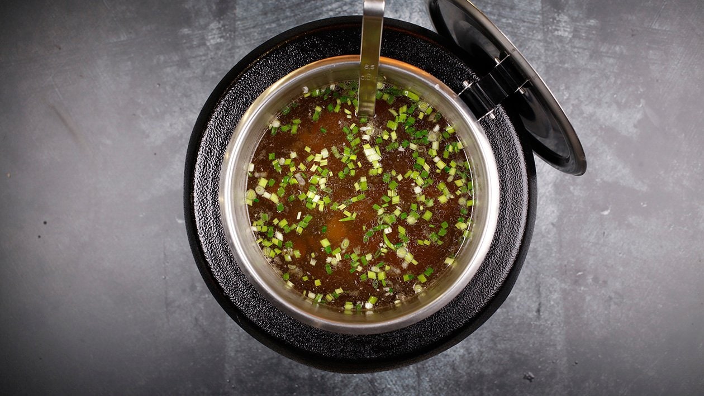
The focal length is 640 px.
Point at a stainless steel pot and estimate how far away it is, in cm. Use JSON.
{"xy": [255, 254], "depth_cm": 62.1}
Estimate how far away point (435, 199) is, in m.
0.643
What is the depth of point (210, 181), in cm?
63.6
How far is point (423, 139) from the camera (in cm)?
63.8
